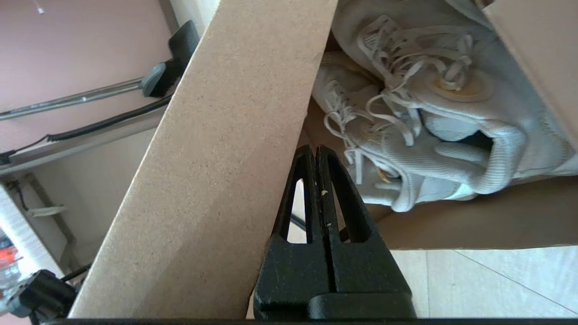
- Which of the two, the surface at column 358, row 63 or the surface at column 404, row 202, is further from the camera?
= surface at column 358, row 63
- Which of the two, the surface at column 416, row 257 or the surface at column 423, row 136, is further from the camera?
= surface at column 416, row 257
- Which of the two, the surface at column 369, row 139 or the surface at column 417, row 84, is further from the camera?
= surface at column 369, row 139
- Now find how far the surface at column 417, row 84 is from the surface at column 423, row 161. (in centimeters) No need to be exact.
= 6
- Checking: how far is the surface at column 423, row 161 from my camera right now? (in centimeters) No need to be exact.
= 23
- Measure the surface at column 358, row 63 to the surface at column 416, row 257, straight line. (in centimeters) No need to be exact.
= 32
